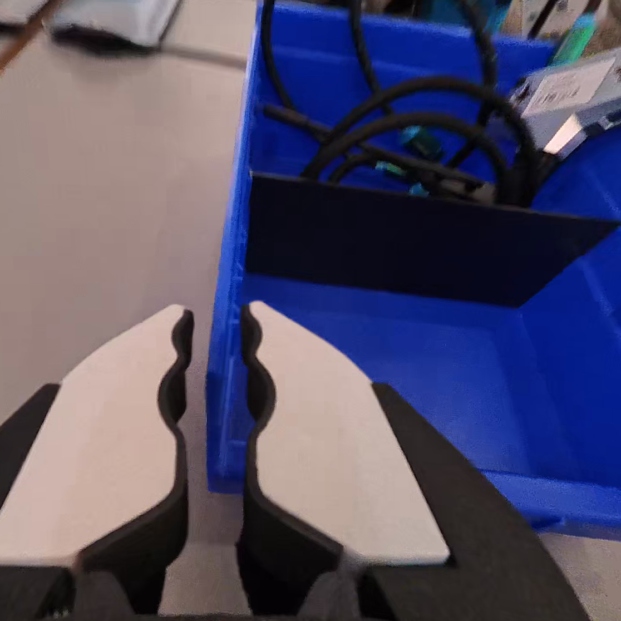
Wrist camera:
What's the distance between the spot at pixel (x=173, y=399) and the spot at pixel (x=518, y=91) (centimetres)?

33.4 cm

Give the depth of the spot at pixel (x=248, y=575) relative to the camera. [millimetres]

189 mm

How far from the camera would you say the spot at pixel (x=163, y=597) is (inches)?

6.8 in

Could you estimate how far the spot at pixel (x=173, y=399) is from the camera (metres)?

0.092 m

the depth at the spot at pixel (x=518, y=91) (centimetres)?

33.9 cm

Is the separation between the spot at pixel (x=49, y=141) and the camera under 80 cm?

yes

